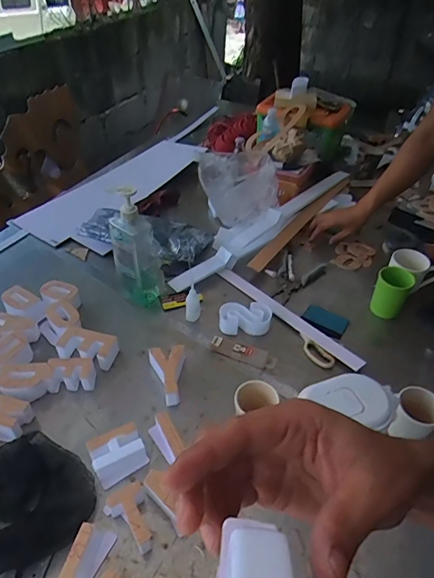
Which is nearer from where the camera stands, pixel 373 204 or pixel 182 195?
pixel 373 204

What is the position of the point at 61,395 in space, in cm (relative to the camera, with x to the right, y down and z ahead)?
(-31.1, 21.4, 83.1)

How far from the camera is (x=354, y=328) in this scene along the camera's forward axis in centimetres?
94.5

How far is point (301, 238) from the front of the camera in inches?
46.63

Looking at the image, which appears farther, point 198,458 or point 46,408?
point 46,408

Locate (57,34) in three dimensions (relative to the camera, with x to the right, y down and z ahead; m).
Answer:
(-0.845, -1.349, 2.210)

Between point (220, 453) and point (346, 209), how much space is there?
1139 mm

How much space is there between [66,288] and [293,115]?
1.024 m

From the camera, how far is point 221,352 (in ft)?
2.888

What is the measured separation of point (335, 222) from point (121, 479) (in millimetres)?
882

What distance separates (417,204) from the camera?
109.1 centimetres

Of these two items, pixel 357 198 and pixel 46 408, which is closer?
pixel 46 408

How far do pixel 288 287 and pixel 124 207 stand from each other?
0.447m

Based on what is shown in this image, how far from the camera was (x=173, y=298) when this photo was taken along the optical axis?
99.7 cm

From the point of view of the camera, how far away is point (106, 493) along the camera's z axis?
66.7 centimetres

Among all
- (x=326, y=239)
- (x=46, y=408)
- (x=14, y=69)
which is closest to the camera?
(x=46, y=408)

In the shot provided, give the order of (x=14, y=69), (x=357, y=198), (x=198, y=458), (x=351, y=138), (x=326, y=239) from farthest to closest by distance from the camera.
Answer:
(x=14, y=69)
(x=351, y=138)
(x=357, y=198)
(x=326, y=239)
(x=198, y=458)

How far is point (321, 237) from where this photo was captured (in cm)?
118.3

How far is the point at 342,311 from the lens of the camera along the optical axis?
0.980m

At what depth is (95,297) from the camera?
1006mm

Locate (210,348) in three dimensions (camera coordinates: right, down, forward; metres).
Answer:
(-0.015, 0.128, 0.887)

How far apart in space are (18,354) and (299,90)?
1.304m

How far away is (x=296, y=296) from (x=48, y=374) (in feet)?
1.877
